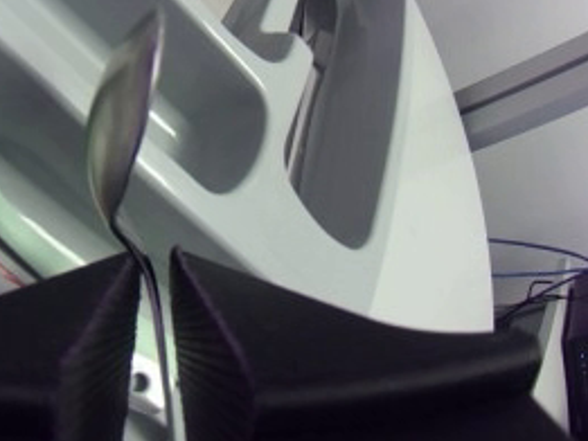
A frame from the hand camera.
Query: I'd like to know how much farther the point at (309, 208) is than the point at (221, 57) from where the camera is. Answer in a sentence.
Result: With the point at (221, 57) set to zero depth, the point at (309, 208) sits at 66 mm.
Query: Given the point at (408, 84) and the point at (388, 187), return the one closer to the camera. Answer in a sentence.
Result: Between the point at (408, 84) and the point at (388, 187), the one closer to the camera is the point at (388, 187).
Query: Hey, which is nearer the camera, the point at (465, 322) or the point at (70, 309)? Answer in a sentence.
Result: Of the point at (465, 322) and the point at (70, 309), the shallower in depth is the point at (70, 309).
